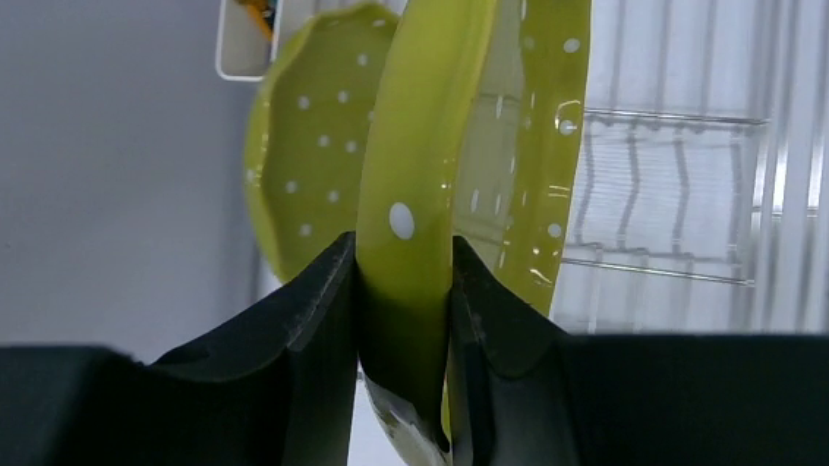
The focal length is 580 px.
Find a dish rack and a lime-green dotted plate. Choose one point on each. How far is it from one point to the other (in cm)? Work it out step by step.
Dish rack: pixel (711, 220), depth ≈ 40.6 cm
Lime-green dotted plate: pixel (312, 107), depth ≈ 31.1 cm
Difference across the image ≈ 27.3 cm
Depth difference = 40.6 − 31.1 = 9.5 cm
Straight-line distance = √(difference across the image² + depth difference²) = √(27.3² + 9.5²) = 28.9 cm
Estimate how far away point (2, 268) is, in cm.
28.8
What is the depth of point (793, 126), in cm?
39.8
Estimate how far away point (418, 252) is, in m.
0.11
